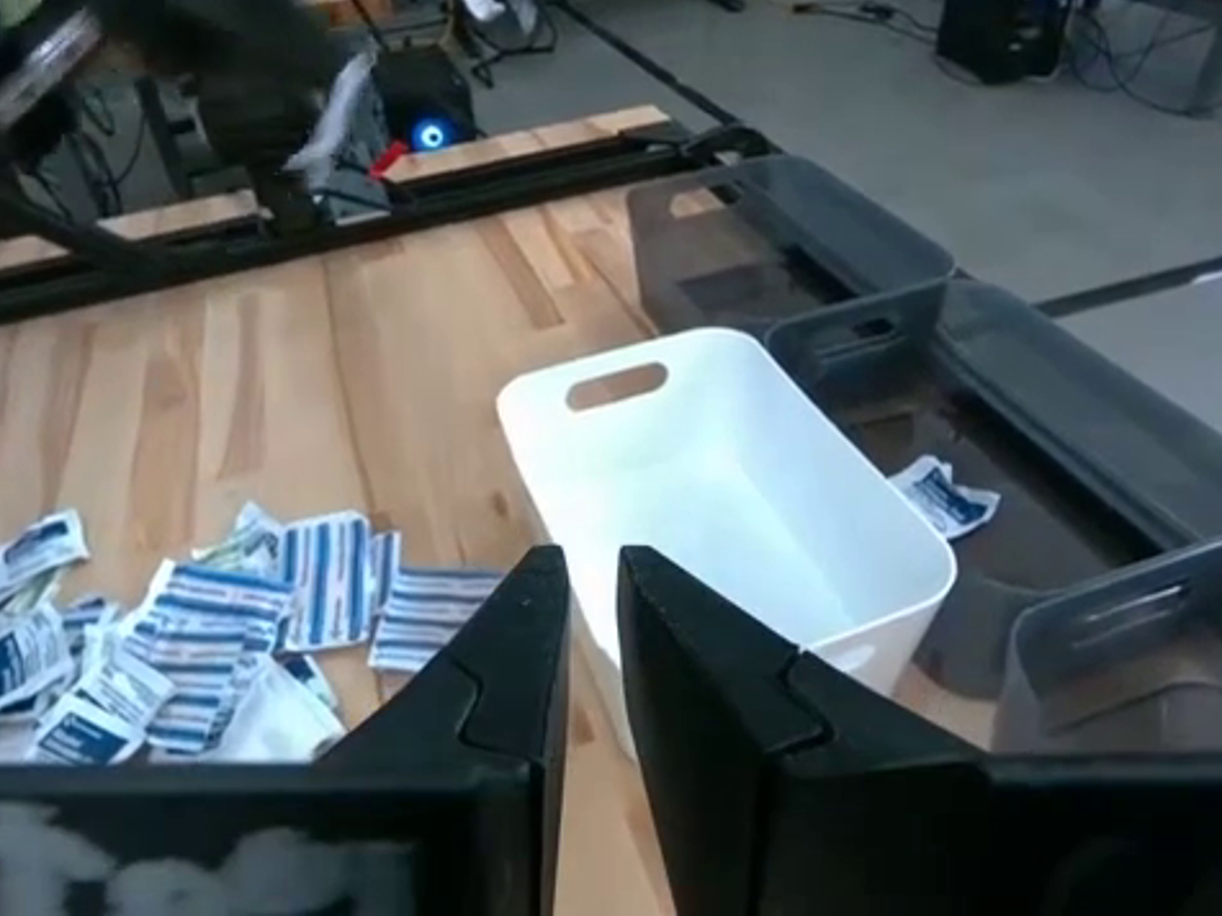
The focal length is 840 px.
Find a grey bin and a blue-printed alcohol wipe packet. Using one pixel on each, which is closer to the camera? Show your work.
Grey bin: pixel (767, 245), depth: about 64.1 cm
Blue-printed alcohol wipe packet: pixel (955, 505), depth: about 44.3 cm
Comparison: 44.3 < 64.1
Closer to the camera: blue-printed alcohol wipe packet
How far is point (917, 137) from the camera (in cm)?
283.3
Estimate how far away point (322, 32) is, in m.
0.300
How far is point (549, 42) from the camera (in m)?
3.793
